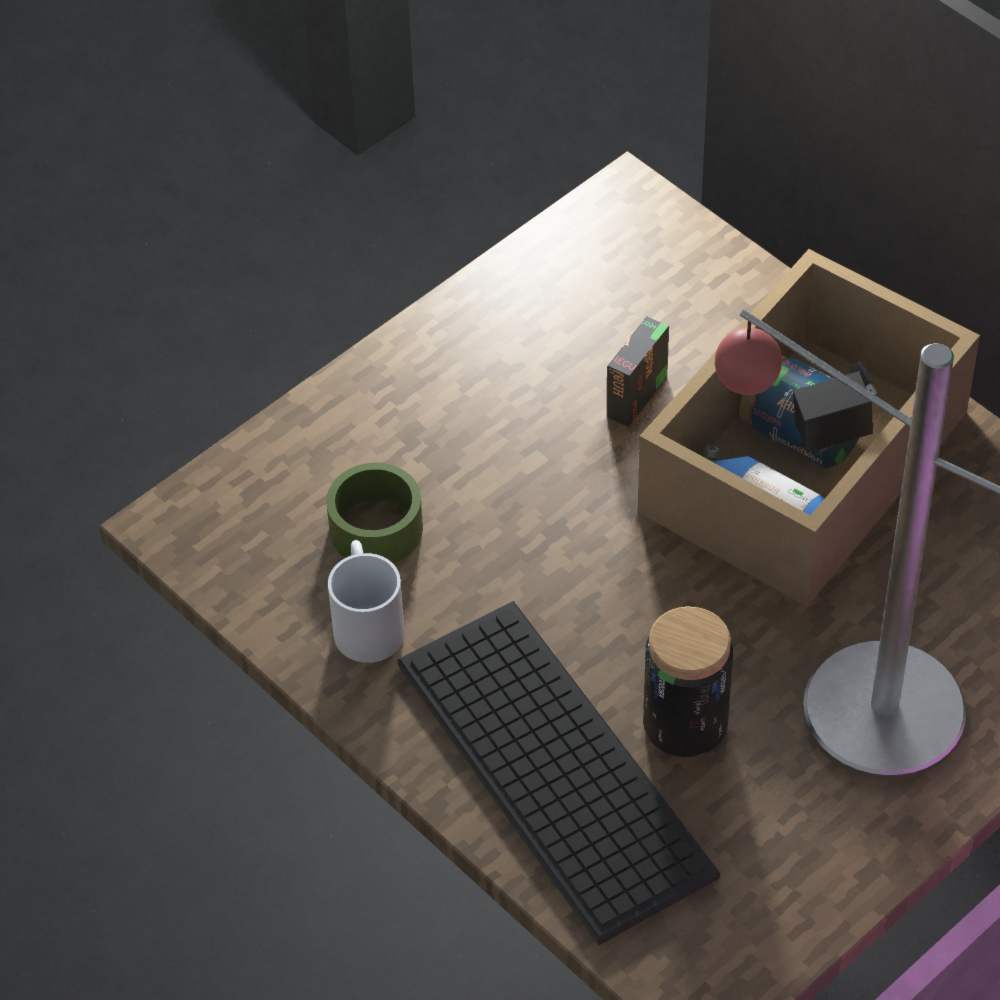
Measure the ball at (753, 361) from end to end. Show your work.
Actual size: about 5.6 cm
Endpoints: (715, 361), (781, 361)
Size in pixels = 781 - 715 = 66 px
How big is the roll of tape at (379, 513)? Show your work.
Actual size: about 9.1 cm
Endpoints: (328, 513), (421, 513)
Size in pixels = 421 - 328 = 93 px
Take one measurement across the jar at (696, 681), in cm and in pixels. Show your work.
Actual size: about 7.8 cm
Endpoints: (644, 680), (730, 683)
Size in pixels = sqrt((730 - 644)^2 + (683 - 680)^2) = 86 px
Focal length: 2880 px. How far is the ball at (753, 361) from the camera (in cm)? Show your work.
Depth = focal length * actual size / size in pixels = 2880 * 5.6 / 66 = 244.4 cm
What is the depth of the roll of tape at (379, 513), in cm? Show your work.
Depth = focal length * actual size / size in pixels = 2880 * 9.1 / 93 = 281.8 cm
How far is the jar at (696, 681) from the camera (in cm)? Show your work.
Depth = focal length * actual size / size in pixels = 2880 * 7.8 / 86 = 261.2 cm
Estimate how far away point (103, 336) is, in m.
4.093
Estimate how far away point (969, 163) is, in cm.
296.5
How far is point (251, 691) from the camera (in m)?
3.713
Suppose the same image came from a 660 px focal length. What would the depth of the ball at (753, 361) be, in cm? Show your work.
Depth = focal length * actual size / size in pixels = 660 * 5.6 / 66 = 56.0 cm
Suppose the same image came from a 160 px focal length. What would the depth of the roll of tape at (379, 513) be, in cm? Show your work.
Depth = focal length * actual size / size in pixels = 160 * 9.1 / 93 = 15.7 cm
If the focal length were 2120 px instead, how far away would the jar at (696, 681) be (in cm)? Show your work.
Depth = focal length * actual size / size in pixels = 2120 * 7.8 / 86 = 192.3 cm
